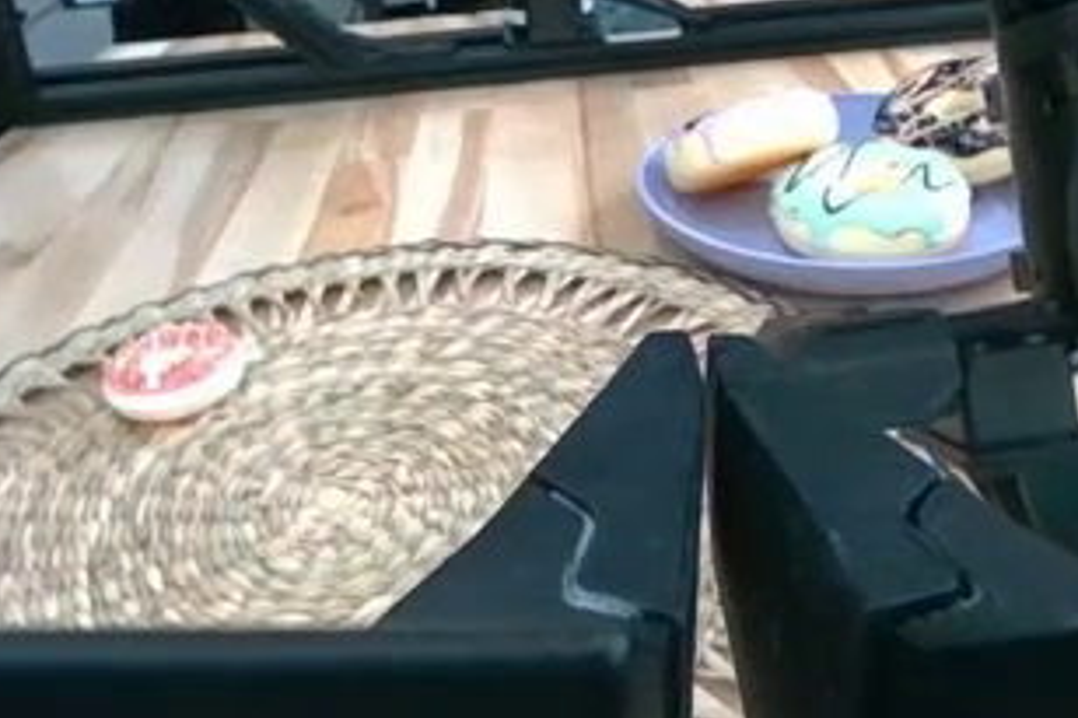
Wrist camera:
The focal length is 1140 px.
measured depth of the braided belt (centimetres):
can't see any braided belt
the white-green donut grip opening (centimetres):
8.2
